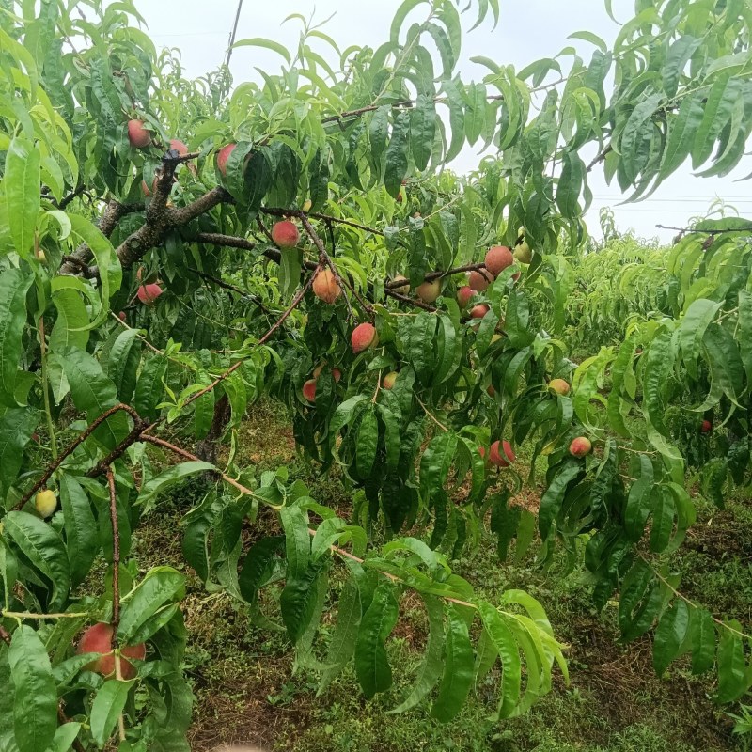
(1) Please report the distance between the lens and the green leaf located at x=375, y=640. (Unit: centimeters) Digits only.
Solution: 76.2
